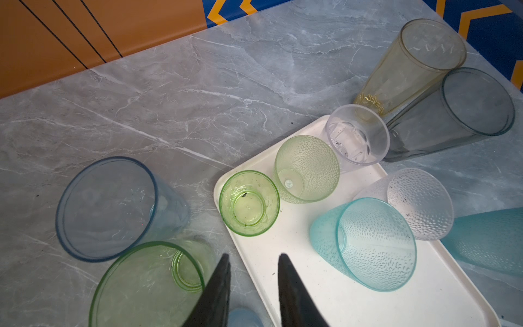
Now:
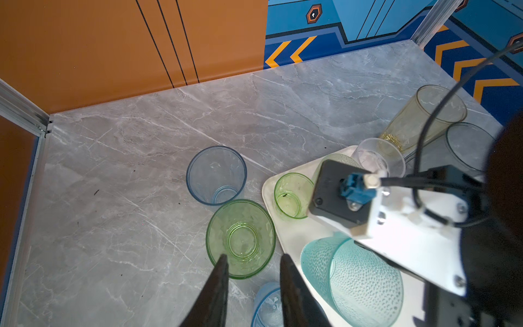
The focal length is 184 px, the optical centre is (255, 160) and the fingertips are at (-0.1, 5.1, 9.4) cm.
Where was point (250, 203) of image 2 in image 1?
[162, 244]
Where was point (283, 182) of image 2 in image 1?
[235, 182]
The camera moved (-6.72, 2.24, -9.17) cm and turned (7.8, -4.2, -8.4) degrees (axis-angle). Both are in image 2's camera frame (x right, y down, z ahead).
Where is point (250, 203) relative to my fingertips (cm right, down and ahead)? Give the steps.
Same point in image 1: (162, 244)
Lens distortion: small
Corrected for the turn = (162, 244) rotated by (-7.8, 4.2, 8.4) degrees = (159, 258)
Disparity in x = 159 - 250 = -91 px
Pixels from centre = 159 - 255 = -96 px
Depth = (focal length * move right - pixels from centre * move ahead) / disparity = (184 * (-6.72) - (-96) * (-9.17)) / (-91) = (-1236.48 - 880.32) / (-91) = -2116.8 / (-91) = 23.3 cm
Right of the camera ~ -0.6 cm
Down from the camera ~ 5.1 cm
From the fingertips = (right, down, depth) - fingertips = (-0.6, 5.1, 23.3) - (-0.1, 5.1, 9.4) = (-0.5, 0.0, 13.9) cm
Is that point where the fingertips would close? no
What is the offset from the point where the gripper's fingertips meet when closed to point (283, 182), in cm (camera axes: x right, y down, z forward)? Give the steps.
Same point in image 1: (235, 182)
Lens distortion: small
Corrected for the turn = (235, 182) rotated by (-7.8, 4.2, 8.4) degrees = (243, 205)
Disparity in x = 243 - 283 = -40 px
Pixels from centre = 243 - 255 = -12 px
Depth = (focal length * move right - pixels from centre * move ahead) / disparity = (184 * (-6.72) - (-12) * (-9.17)) / (-40) = (-1236.48 - 110.04) / (-40) = -1346.52 / (-40) = 33.7 cm
Right of the camera ~ 5.2 cm
Down from the camera ~ 3.8 cm
From the fingertips = (right, down, depth) - fingertips = (5.2, 3.8, 33.7) - (-0.1, 5.1, 9.4) = (5.3, -1.3, 24.3) cm
Is that point where the fingertips would close? no
